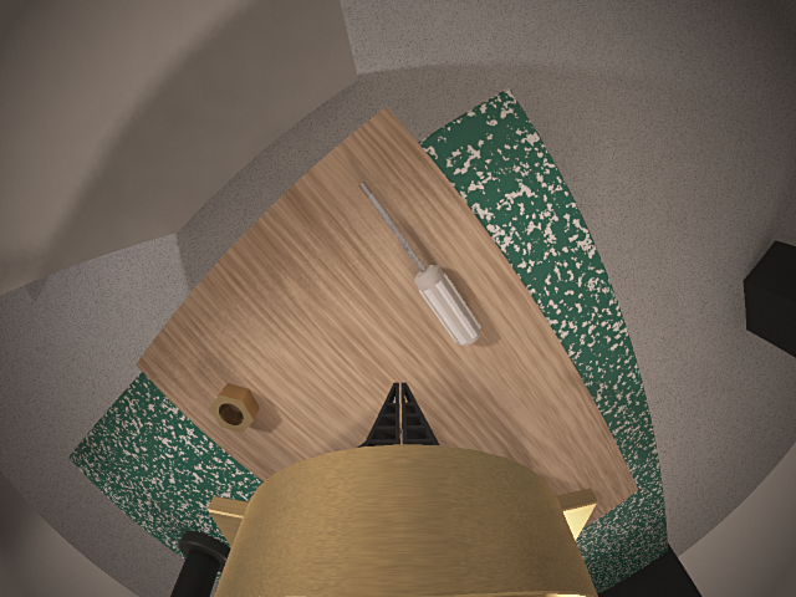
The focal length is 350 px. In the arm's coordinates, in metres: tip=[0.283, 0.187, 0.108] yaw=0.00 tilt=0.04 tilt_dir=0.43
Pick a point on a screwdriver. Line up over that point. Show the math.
Screwdriver: pixel (435, 287)
Spot straight below the gripper: (392, 303)
Gap right in the image ≈ 0.030 m
Gap up in the image ≈ 0.018 m
Image right, in the arm's axes = (cos(yaw), sin(yaw)) = (cos(0.00), sin(0.00)) = (1.000, 0.000)
Image up, in the arm's axes = (-sin(yaw), cos(yaw)) = (0.000, 1.000)
Move = gap right × image right + gap up × image up = 0.030 × (1.000, 0.000) + 0.018 × (0.000, 1.000) = (0.030, 0.018) m
Goal = tip + move = (0.283, 0.187) + (0.030, 0.018) = (0.313, 0.205) m
Distance to move = √(0.030² + 0.018²) = 0.035 m
Already lined up (within 0.02 m)? 0.035 ≥ 0.02, so no
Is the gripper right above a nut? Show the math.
Nut: pixel (230, 414)
Spot straight below the gripper: (392, 303)
Gap right in the image ≈ -0.157 m
Gap up in the image ≈ -0.104 m
Image right, in the arm's axes = (cos(yaw), sin(yaw)) = (cos(0.00), sin(0.00)) = (1.000, 0.000)
Image up, in the arm's axes = (-sin(yaw), cos(yaw)) = (0.000, 1.000)
Move = gap right × image right + gap up × image up = -0.157 × (1.000, 0.000) + (-0.104) × (0.000, 1.000) = (-0.157, -0.104) m
Goal = tip + move = (0.283, 0.187) + (-0.157, -0.104) = (0.126, 0.083) m
Distance to move = √((-0.157)² + (-0.104)²) = 0.188 m
Lined up (within 0.02 m)? 0.188 ≥ 0.02, so no
